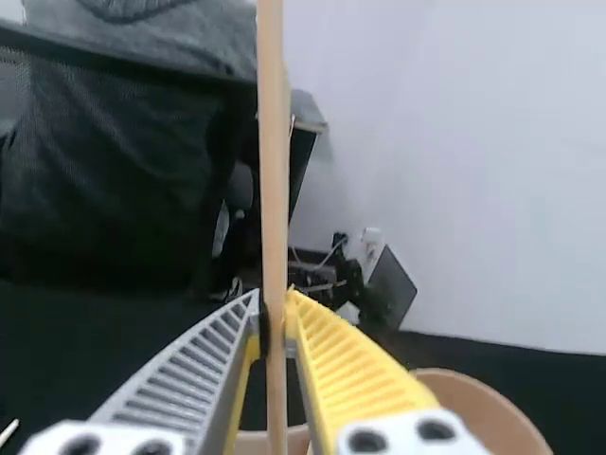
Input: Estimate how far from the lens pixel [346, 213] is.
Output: 170.2 centimeters
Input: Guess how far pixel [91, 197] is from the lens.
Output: 73.4 centimeters
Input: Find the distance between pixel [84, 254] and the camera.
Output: 79.3 centimeters
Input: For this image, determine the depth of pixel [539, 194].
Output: 94.2 centimeters
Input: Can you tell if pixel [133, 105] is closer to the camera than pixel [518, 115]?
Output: yes
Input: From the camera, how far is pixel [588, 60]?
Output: 88.6 centimeters
